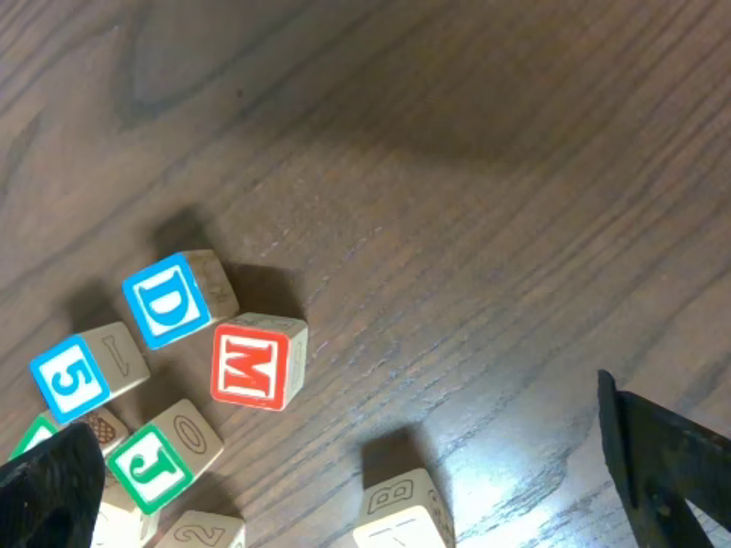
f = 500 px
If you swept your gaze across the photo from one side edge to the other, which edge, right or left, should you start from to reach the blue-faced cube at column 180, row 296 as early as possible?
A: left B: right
A

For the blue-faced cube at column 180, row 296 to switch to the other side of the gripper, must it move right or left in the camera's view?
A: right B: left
A

